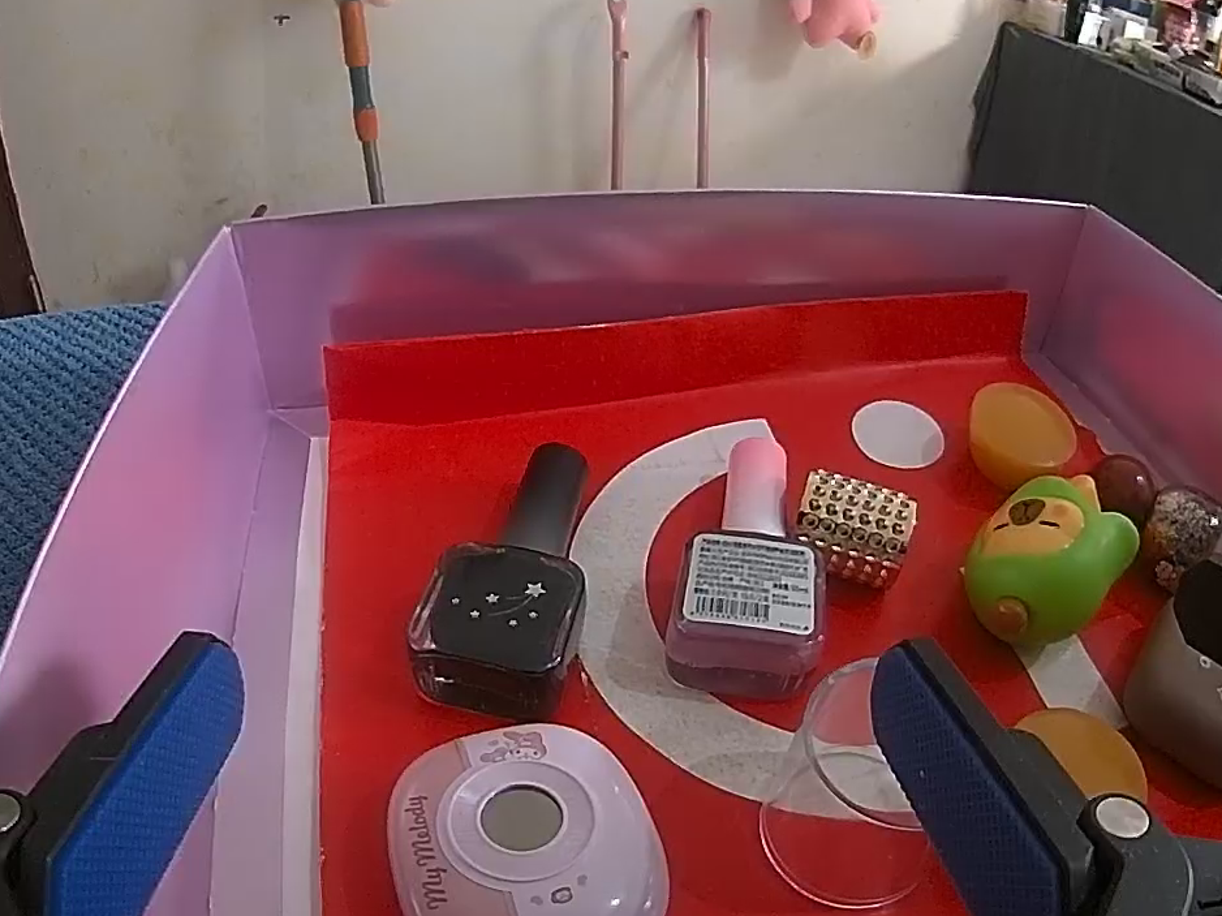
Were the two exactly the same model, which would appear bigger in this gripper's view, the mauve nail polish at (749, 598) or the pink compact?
the pink compact
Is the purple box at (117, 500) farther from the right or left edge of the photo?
right
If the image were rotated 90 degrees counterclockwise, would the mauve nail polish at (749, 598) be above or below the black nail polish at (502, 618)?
above
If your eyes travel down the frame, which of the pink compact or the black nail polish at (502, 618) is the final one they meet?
the pink compact
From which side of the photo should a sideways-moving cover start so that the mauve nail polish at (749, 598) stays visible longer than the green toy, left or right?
right
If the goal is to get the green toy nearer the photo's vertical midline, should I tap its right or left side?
right
